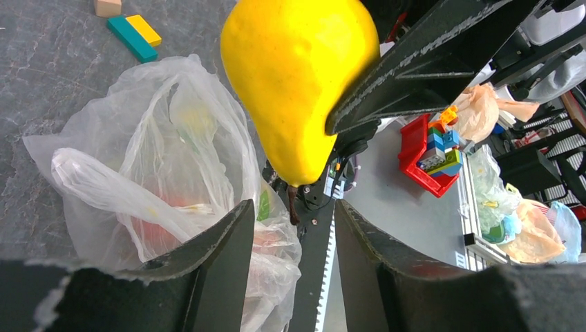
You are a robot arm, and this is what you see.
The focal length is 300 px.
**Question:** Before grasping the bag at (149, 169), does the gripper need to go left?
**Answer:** yes

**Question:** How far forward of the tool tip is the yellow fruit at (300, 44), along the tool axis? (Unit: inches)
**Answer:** 1.0

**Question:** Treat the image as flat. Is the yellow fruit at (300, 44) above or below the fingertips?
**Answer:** above

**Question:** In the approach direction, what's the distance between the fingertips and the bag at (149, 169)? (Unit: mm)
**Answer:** 87

